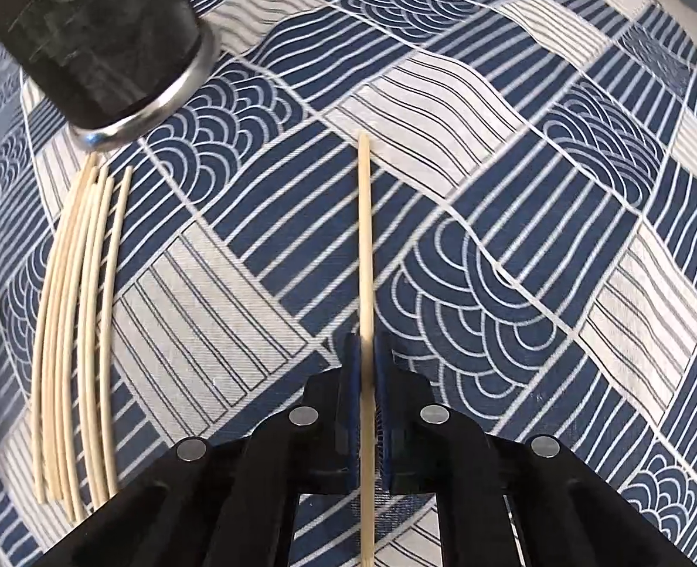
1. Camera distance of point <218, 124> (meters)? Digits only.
0.160
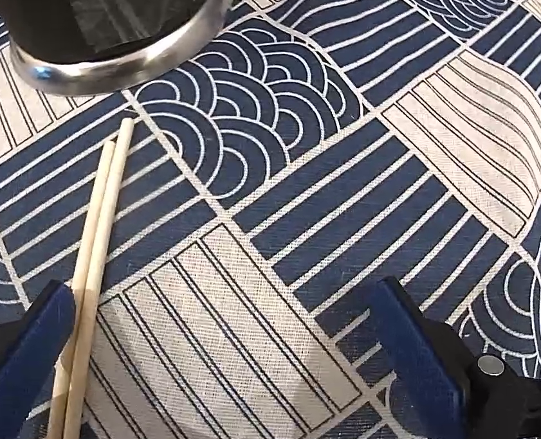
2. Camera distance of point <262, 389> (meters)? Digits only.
0.112
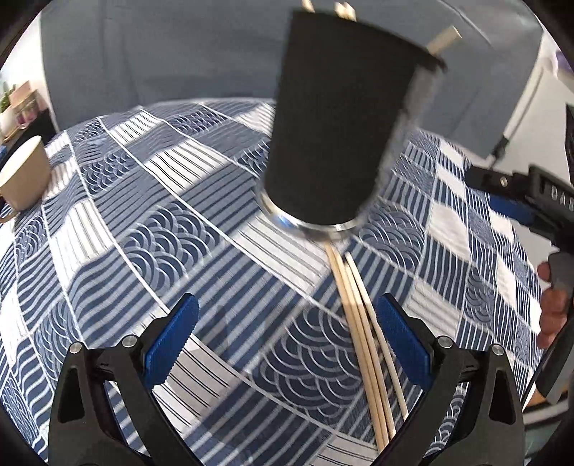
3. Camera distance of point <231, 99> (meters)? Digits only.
0.318
